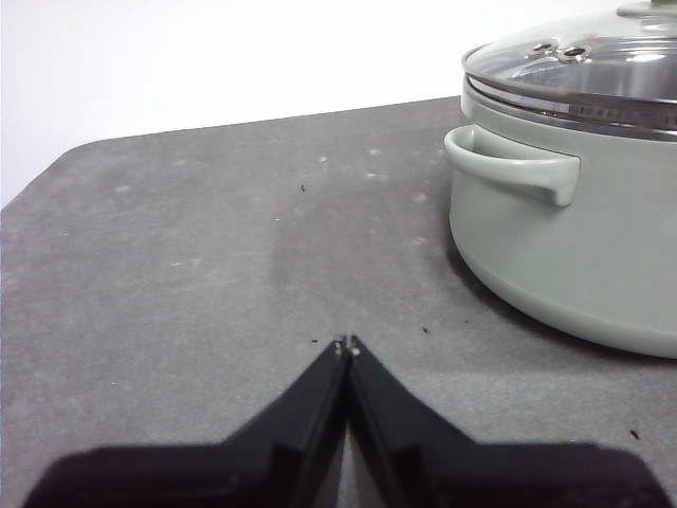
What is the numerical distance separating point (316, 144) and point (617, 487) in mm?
609

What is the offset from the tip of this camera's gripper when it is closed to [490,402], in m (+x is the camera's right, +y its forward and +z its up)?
(0.076, 0.123, -0.052)

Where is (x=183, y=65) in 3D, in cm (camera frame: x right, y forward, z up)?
(-23.9, 70.9, 27.9)

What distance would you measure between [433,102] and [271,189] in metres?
0.35

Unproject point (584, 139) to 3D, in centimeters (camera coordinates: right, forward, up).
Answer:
(10.6, 21.5, 5.2)

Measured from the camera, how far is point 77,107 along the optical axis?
0.72 metres

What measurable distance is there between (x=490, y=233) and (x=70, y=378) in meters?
0.27

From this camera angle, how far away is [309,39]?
0.71 meters

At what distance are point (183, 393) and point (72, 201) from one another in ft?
1.19

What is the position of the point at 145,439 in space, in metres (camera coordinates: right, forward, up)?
(-0.106, 0.256, -0.098)

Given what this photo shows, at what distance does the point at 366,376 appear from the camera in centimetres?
10.5

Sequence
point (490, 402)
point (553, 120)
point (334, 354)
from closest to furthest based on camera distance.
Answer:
point (334, 354) < point (553, 120) < point (490, 402)

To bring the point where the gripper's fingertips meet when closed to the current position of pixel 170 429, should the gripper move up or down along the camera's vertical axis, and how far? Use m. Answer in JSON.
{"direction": "down", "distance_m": 0.067}

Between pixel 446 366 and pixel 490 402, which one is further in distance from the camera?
pixel 446 366

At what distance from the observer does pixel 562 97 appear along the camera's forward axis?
22.0 centimetres

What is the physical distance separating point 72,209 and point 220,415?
1.217 ft

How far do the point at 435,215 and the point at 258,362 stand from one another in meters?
0.22

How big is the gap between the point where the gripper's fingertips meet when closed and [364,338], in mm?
176

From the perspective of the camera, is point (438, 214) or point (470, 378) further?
point (438, 214)

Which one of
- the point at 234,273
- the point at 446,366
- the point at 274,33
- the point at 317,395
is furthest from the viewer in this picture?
the point at 274,33

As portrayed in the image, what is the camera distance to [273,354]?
30.2 cm

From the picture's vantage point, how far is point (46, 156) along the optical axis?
2.435 feet

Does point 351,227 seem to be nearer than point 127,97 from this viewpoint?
Yes

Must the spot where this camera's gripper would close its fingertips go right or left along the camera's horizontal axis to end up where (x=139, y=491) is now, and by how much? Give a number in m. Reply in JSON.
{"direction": "left", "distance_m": 0.022}

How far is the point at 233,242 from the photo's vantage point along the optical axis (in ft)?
1.40

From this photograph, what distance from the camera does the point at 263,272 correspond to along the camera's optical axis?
38.2 cm

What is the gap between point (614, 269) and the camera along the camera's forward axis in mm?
233
